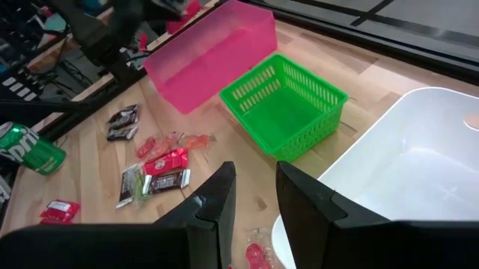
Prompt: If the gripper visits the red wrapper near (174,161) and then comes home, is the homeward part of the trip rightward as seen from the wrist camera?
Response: yes

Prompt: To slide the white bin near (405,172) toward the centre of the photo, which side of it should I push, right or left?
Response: right

